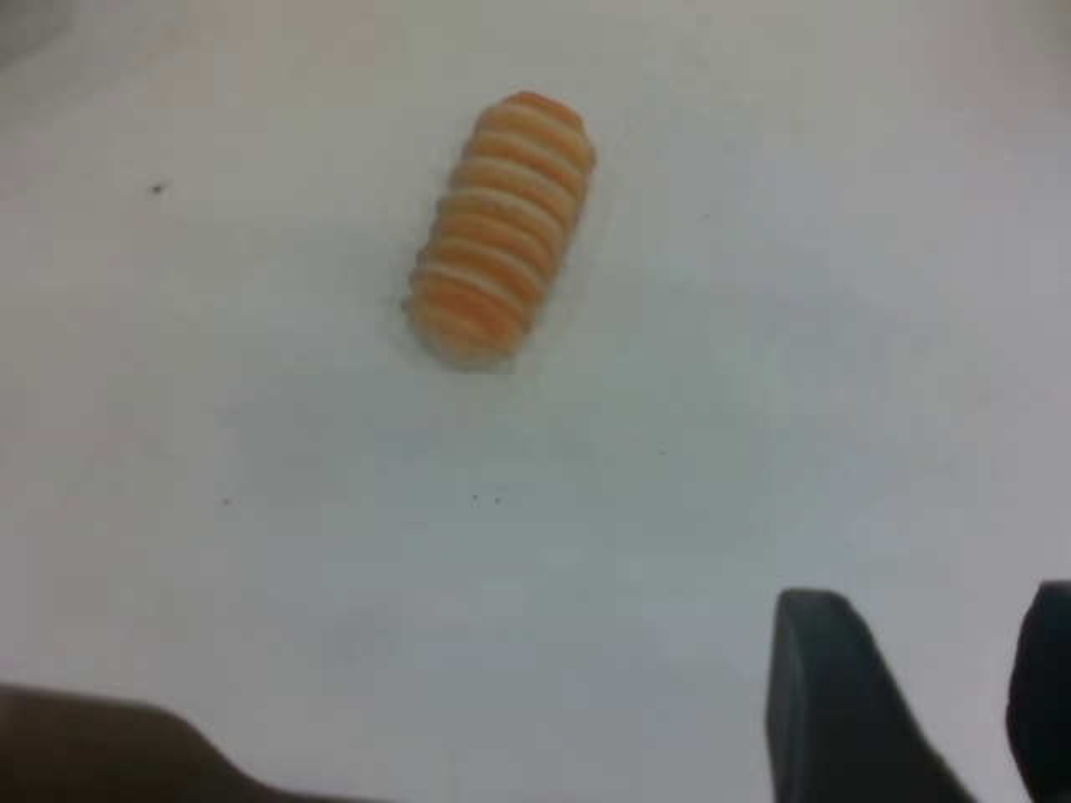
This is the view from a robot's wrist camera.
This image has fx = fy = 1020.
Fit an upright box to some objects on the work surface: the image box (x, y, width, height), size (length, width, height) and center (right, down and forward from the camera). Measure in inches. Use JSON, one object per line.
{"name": "orange striped bread roll", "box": [407, 92, 189, 274], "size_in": [5.6, 2.3, 1.7], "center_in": [-0.5, -3.1, 18.9]}

